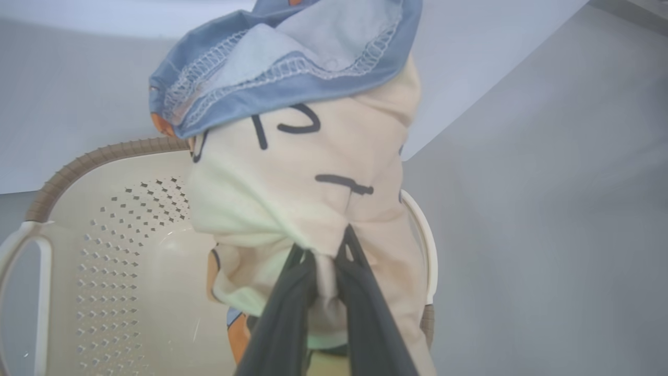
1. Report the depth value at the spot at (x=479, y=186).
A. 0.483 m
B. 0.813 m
A
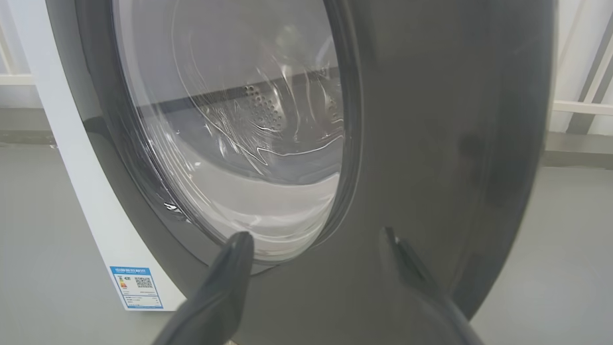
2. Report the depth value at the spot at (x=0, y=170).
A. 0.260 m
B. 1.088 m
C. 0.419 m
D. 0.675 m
B
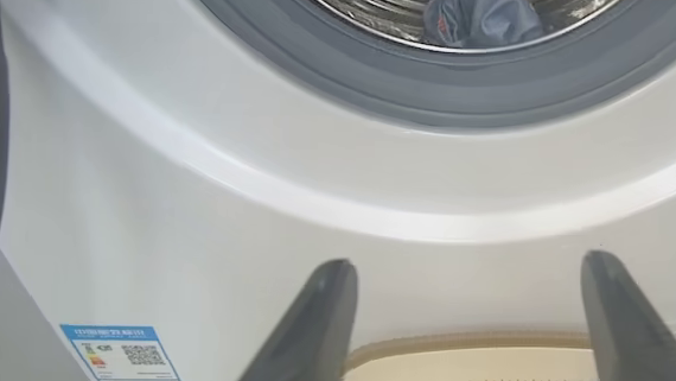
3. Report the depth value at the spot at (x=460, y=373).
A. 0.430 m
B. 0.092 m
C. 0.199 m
A
